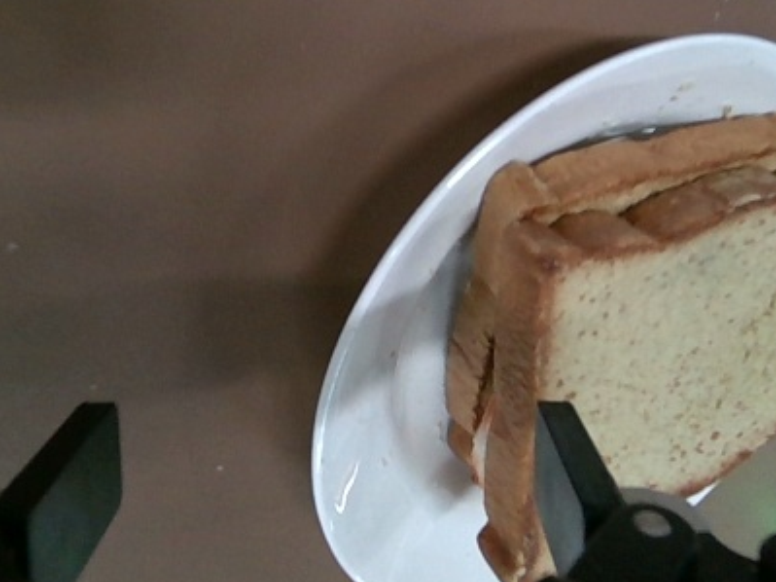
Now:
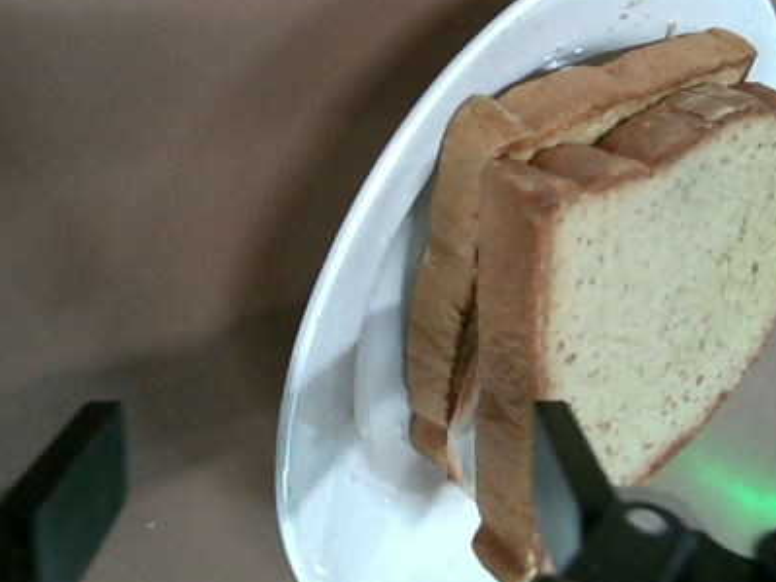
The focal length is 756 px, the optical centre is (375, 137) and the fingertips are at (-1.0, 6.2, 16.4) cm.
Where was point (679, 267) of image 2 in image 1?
[694, 331]
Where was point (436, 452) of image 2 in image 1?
[465, 455]
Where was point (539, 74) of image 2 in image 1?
[586, 144]
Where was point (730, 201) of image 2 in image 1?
[756, 278]
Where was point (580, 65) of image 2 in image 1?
[628, 137]
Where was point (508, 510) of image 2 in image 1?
[506, 515]
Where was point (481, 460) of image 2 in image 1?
[489, 468]
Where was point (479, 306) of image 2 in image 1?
[496, 339]
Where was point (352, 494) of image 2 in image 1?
[384, 466]
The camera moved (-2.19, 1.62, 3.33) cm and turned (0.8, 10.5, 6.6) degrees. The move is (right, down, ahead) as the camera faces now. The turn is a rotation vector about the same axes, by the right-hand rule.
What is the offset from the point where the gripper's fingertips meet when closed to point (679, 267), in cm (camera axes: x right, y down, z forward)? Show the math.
Match in image 1: (694, 331)
Lens distortion: small
With the camera's turn undone = (694, 331) rotated by (-0.8, -10.5, -6.6) degrees = (561, 302)
Shift in x = 561 - 679 = -118 px
Pixels from centre = 561 - 375 = 186 px
Depth = (focal length * move right - pixels from centre * move ahead) / shift = (756 * (-2.19) - 186 * 3.33) / (-118) = (-1655.64 - 619.38) / (-118) = -2275.02 / (-118) = 19.3 cm
Right of the camera = (x - centre x) * depth / focal length = (679 - 375) * 19.3 / 756 = 7.8 cm
Down from the camera = (y - centre y) * depth / focal length = (267 - 137) * 19.3 / 756 = 3.3 cm
From the fingertips = (right, down, depth) - fingertips = (7.8, 3.3, 19.3) - (-1.0, 6.2, 16.4) = (8.8, -2.9, 2.9) cm
If I closed now, would that point be between the fingertips? no
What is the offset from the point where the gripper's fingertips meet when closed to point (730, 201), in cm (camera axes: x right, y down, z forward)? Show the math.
Match in image 1: (756, 278)
Lens distortion: small
With the camera's turn undone = (756, 278) rotated by (-0.8, -10.5, -6.6) degrees = (609, 244)
Shift in x = 609 - 730 = -121 px
Pixels from centre = 609 - 375 = 234 px
Depth = (focal length * move right - pixels from centre * move ahead) / shift = (756 * (-2.19) - 234 * 3.33) / (-121) = (-1655.64 - 779.22) / (-121) = -2434.86 / (-121) = 20.1 cm
Right of the camera = (x - centre x) * depth / focal length = (730 - 375) * 20.1 / 756 = 9.4 cm
Down from the camera = (y - centre y) * depth / focal length = (201 - 137) * 20.1 / 756 = 1.7 cm
From the fingertips = (right, down, depth) - fingertips = (9.4, 1.7, 20.1) - (-1.0, 6.2, 16.4) = (10.4, -4.5, 3.7) cm
If I closed now, would that point be between the fingertips? no
